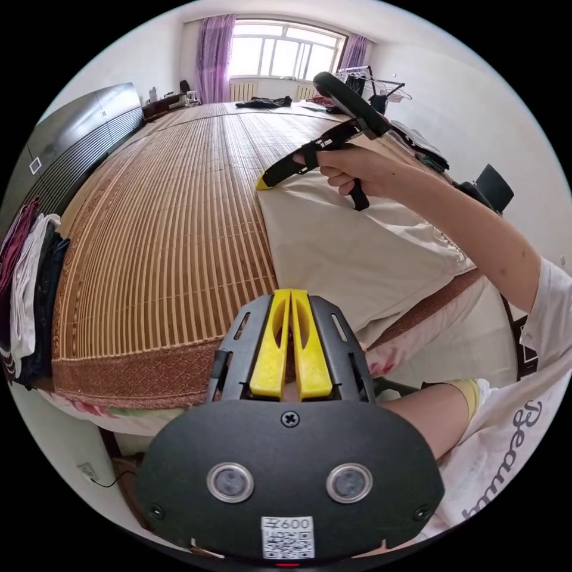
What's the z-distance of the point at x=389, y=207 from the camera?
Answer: 14.5 in.
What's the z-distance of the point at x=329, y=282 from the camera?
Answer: 11.7 in.
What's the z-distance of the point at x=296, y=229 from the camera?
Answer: 13.0 in.
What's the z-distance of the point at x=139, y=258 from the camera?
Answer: 11.0 in.
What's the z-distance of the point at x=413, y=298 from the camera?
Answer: 11.8 in.
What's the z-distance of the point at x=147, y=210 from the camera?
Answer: 13.3 in.
